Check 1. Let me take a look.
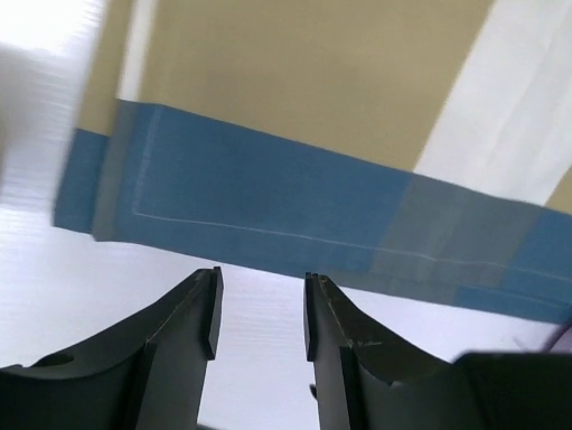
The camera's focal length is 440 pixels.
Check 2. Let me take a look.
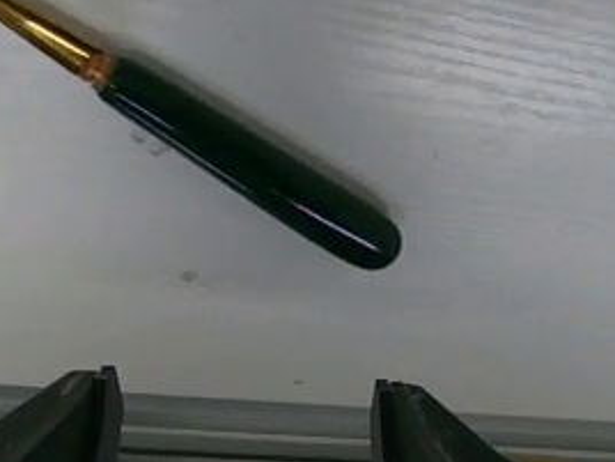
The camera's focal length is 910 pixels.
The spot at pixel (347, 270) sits 23.3cm from the camera.
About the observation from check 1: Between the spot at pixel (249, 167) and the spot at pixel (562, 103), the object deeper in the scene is the spot at pixel (562, 103).
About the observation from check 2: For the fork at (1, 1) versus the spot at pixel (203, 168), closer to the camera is the fork at (1, 1).
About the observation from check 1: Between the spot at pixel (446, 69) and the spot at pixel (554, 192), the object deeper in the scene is the spot at pixel (554, 192).
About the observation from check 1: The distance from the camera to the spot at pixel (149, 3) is 20.3cm.
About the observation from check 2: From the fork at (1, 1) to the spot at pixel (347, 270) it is 10.5cm.
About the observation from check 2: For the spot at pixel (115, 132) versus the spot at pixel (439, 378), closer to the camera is the spot at pixel (115, 132).
